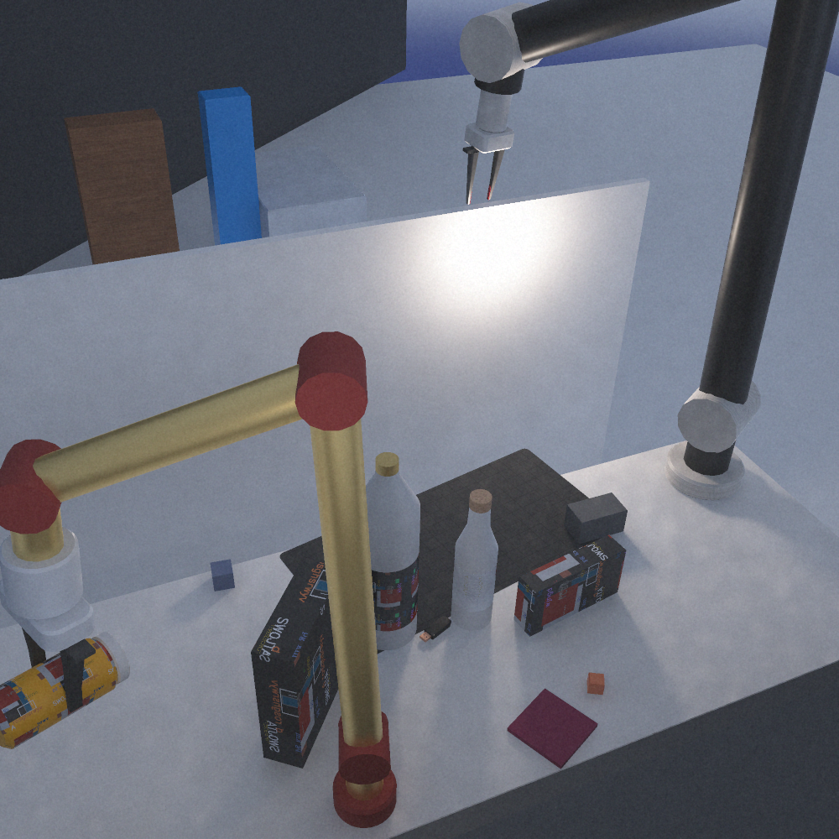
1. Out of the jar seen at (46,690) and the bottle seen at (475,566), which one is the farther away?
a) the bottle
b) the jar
a)
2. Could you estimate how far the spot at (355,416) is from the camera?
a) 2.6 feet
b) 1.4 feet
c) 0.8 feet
a)
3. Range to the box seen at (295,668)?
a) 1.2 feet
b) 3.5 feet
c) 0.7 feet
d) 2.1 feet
b)
